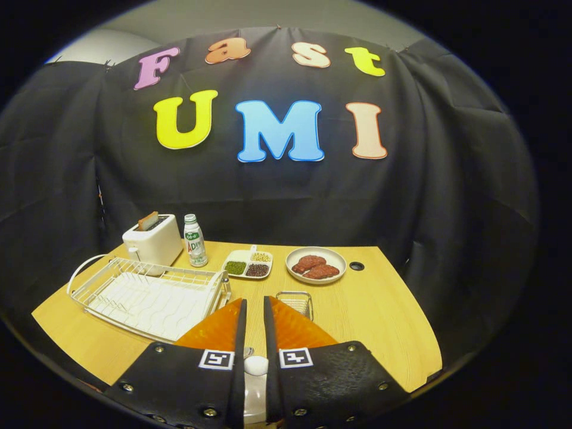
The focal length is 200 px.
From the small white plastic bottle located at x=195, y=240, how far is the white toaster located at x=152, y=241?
137 millimeters
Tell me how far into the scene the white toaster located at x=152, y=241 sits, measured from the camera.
475 millimeters
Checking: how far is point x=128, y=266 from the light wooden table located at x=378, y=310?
789 millimeters
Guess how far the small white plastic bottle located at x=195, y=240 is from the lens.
560 millimeters
